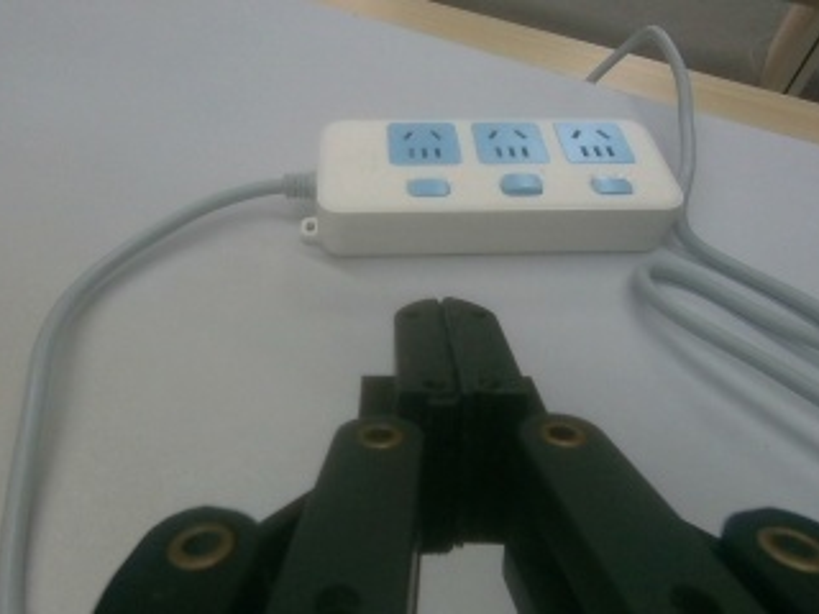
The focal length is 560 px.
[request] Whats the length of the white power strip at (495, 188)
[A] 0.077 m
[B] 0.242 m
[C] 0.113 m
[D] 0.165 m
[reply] [D]
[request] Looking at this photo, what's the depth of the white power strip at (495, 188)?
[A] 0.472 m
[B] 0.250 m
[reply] [B]
